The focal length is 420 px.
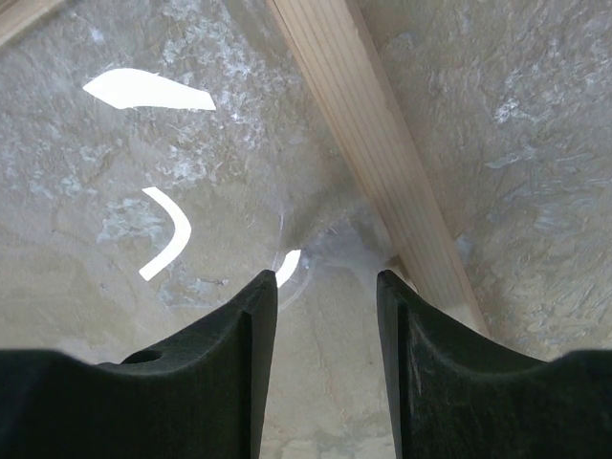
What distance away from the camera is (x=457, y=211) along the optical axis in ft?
0.450

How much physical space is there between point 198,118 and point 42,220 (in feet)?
0.284

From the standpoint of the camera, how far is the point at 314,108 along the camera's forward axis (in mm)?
127

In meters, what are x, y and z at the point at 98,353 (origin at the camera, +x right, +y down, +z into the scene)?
(-0.106, 0.064, 0.218)

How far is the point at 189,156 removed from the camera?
0.472 ft

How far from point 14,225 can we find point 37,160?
3.8 cm

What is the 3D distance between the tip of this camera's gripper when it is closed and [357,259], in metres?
0.015

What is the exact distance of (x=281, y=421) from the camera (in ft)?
0.744

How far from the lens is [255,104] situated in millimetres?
129

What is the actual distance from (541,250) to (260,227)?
101 mm

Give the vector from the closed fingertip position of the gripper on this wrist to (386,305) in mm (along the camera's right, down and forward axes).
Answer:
(16, 5, -27)

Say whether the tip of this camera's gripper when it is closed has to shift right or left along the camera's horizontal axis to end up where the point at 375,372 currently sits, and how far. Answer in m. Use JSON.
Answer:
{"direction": "right", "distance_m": 0.025}

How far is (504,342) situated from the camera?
0.547 ft

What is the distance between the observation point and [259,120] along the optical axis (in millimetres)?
132

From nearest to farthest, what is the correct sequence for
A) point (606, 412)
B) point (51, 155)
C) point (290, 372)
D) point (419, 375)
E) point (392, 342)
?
point (606, 412)
point (419, 375)
point (392, 342)
point (51, 155)
point (290, 372)

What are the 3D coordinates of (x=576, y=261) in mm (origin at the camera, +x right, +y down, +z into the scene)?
(95, 11, 139)

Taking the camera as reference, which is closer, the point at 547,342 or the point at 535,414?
the point at 535,414

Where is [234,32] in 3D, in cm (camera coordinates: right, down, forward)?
(-2.0, -5.5, 11.9)

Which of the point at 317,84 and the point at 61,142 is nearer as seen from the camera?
the point at 317,84

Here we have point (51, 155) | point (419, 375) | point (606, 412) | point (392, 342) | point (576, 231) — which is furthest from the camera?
point (51, 155)

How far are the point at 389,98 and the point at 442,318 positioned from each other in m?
0.064

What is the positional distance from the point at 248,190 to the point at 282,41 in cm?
5.1

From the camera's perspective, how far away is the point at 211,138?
13.8 cm

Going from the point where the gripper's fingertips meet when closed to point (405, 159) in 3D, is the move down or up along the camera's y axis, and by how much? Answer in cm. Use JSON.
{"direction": "up", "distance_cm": 4.0}

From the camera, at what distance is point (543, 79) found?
0.361 feet

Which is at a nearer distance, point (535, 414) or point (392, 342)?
point (535, 414)

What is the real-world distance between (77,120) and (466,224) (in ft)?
0.445
